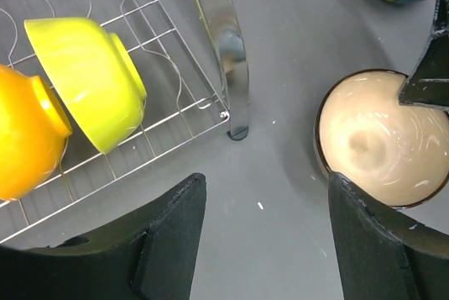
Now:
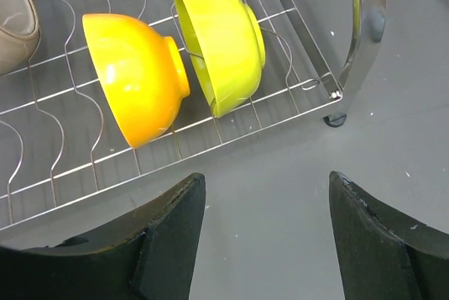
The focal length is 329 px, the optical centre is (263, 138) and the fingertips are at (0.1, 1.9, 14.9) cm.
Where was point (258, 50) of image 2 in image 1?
[133, 82]
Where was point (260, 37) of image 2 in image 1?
[132, 67]
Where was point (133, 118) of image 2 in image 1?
[0, 171]
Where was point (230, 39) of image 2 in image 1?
[92, 77]
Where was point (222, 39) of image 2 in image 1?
[83, 78]
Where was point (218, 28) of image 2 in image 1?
[76, 68]
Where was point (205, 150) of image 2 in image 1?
[107, 184]
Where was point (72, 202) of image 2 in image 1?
out of view
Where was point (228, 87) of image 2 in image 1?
[105, 126]
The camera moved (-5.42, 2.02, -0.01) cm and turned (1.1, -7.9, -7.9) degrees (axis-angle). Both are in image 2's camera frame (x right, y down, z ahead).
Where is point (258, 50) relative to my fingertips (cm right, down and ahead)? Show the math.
In image 1: (133, 82)
Lens distortion: small
With the camera's turn undone = (133, 82) rotated by (-1.1, 7.9, 7.9) degrees = (191, 77)
Shift in x = 191 − 258 = -67 px
Pixels from centre = 191 − 263 = -72 px
Depth = (focal length × move right − pixels from centre × move ahead) / shift = (329 × (-5.42) − (-72) × (-0.01)) / (-67) = (-1783.18 − 0.72) / (-67) = -1783.9 / (-67) = 26.6 cm
Right of the camera = (x − centre x) × depth / focal length = (258 − 263) × 26.6 / 329 = -0.4 cm
Down from the camera = (y − centre y) × depth / focal length = (50 − 138) × 26.6 / 329 = -7.1 cm
Offset = (right, down, depth) − fingertips = (-0.4, -7.1, 26.6) − (0.1, 1.9, 14.9) = (-0.5, -9.0, 11.7) cm
Between the fingers? no
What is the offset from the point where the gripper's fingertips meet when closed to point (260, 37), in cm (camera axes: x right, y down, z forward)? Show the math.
In image 1: (132, 67)
Lens distortion: small
With the camera's turn undone = (132, 67) rotated by (-1.1, 7.9, 7.9) degrees = (192, 63)
Shift in x = 192 − 260 = -68 px
Pixels from centre = 192 − 263 = -71 px
Depth = (focal length × move right − pixels from centre × move ahead) / shift = (329 × (-5.42) − (-71) × (-0.01)) / (-68) = (-1783.18 − 0.71) / (-68) = -1783.89 / (-68) = 26.2 cm
Right of the camera = (x − centre x) × depth / focal length = (260 − 263) × 26.2 / 329 = -0.2 cm
Down from the camera = (y − centre y) × depth / focal length = (37 − 138) × 26.2 / 329 = -8.0 cm
Offset = (right, down, depth) − fingertips = (-0.2, -8.0, 26.2) − (0.1, 1.9, 14.9) = (-0.3, -9.9, 11.3) cm
Between the fingers? no
